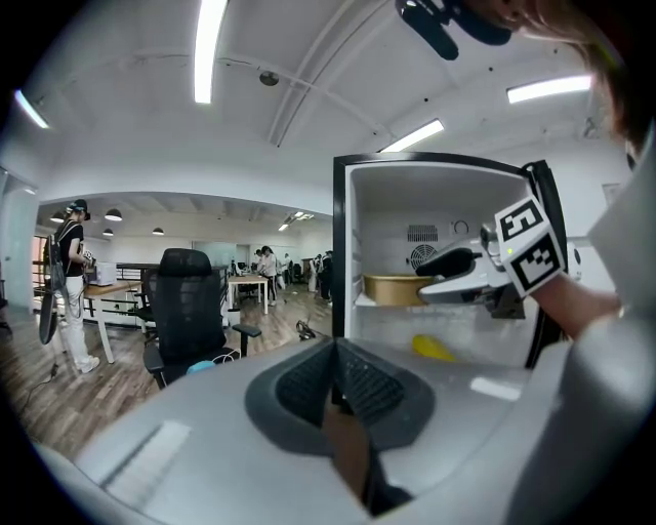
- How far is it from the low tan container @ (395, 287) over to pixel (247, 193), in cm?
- 301.5 centimeters.
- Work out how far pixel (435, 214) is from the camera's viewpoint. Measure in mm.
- 384 millimeters.
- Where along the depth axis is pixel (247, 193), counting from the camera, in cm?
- 245.4 centimeters.
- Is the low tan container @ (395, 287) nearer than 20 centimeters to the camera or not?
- No.
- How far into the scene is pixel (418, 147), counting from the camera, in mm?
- 2309 millimeters.
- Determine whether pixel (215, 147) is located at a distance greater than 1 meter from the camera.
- Yes.
